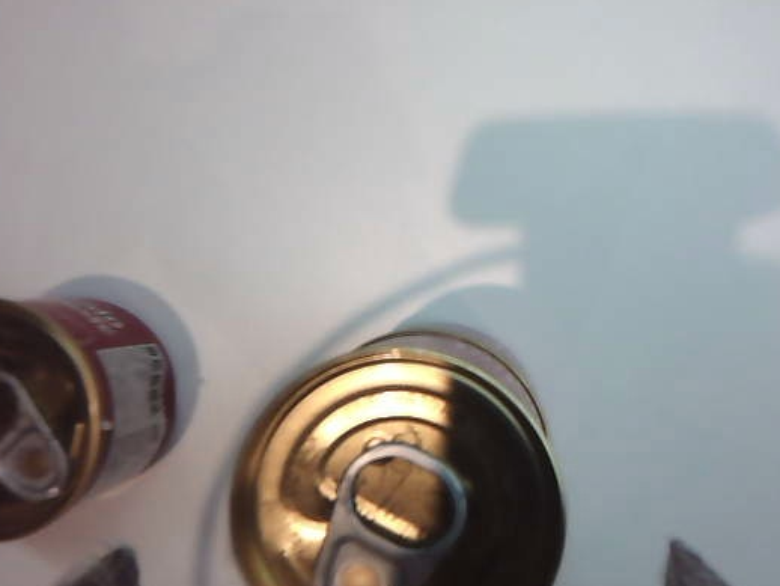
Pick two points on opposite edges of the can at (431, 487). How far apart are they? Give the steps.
Actual size ≈ 5.4 cm
Edges: (232, 487), (559, 487)
Apparent size = 559 - 232 = 327 px
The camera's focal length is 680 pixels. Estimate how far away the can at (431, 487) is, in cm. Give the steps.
Distance from the camera = focal length · actual size / apparent size = 680 · 5.4 / 327 = 11.2 cm
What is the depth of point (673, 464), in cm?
17.8
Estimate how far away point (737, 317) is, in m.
0.176
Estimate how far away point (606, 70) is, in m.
0.177
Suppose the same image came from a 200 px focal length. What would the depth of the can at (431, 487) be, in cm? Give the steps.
Distance from the camera = focal length · actual size / apparent size = 200 · 5.4 / 327 = 3.3 cm
